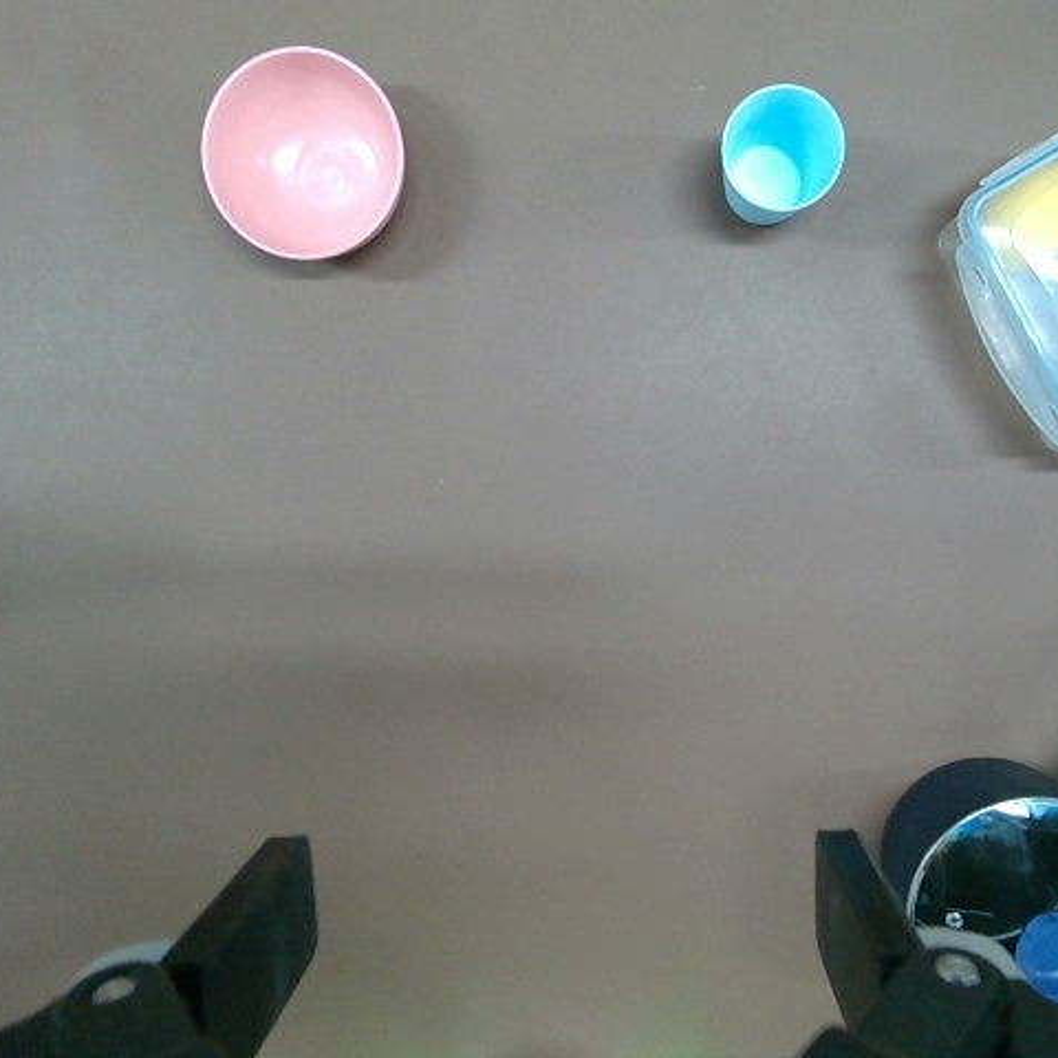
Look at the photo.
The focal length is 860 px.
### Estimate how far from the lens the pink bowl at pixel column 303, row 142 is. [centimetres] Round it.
59 cm

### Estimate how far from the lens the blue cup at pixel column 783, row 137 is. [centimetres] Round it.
58 cm

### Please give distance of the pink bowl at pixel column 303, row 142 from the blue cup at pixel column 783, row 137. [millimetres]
333 mm

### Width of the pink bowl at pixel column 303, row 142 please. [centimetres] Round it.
13 cm

